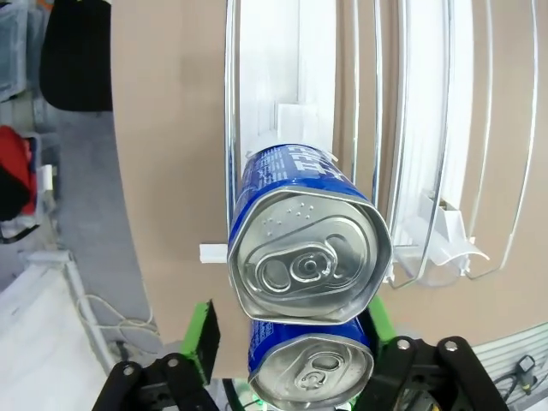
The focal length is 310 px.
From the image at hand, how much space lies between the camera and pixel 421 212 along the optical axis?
0.757 ft

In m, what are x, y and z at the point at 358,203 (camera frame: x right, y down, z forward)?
(0.025, -0.002, 0.089)

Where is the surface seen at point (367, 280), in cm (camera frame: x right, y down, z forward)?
(3.1, 2.3, 9.7)

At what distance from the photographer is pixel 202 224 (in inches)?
9.42

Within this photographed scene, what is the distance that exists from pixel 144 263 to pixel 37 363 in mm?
1269

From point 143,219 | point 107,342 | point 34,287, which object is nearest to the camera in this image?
point 143,219

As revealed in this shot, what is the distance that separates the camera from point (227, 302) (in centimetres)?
26.6

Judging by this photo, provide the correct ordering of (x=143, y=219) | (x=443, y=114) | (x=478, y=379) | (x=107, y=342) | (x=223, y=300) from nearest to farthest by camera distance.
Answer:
1. (x=478, y=379)
2. (x=443, y=114)
3. (x=143, y=219)
4. (x=223, y=300)
5. (x=107, y=342)

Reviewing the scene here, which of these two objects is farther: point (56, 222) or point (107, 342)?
point (107, 342)

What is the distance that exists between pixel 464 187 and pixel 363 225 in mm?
200

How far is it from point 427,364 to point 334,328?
0.119ft

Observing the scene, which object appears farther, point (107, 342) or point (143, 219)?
point (107, 342)

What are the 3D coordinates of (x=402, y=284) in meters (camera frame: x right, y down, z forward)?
(0.118, 0.068, 0.264)

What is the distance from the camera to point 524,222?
25.1 cm

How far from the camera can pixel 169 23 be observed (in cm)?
18.6

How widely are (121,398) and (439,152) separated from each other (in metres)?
0.250

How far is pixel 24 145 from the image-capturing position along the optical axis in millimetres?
892

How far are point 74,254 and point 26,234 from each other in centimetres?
26.5

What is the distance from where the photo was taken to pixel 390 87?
0.669ft

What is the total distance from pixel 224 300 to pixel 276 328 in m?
0.162

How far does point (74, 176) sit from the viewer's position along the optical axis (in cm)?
112.1

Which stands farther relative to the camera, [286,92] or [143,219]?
[143,219]

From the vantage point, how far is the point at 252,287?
0.095 meters
